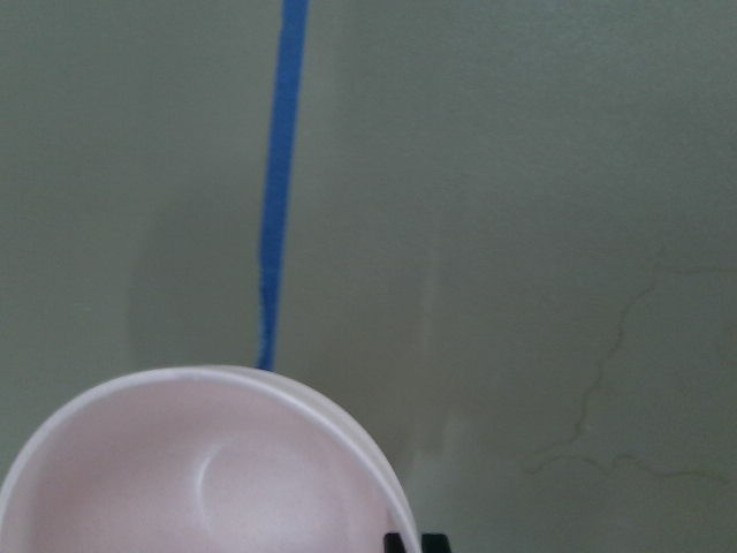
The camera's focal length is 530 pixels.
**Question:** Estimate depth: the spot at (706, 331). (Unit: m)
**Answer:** roughly 0.179 metres

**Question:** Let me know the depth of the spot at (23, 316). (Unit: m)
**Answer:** roughly 0.230 metres

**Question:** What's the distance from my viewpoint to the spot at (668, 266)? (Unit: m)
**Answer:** roughly 0.180 metres

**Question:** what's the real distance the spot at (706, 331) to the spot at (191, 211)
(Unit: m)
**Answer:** roughly 0.193 metres

